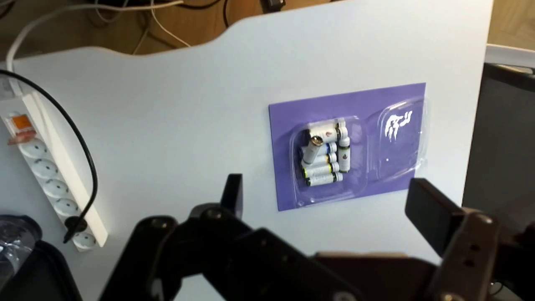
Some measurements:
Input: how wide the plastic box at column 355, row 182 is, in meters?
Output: 0.333 m
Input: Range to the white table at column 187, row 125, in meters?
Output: 0.579 m
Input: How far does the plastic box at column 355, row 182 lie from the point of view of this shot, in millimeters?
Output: 697 mm
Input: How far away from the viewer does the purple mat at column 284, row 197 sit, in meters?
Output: 0.683 m
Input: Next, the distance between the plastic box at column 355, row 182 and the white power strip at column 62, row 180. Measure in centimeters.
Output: 58.8 cm
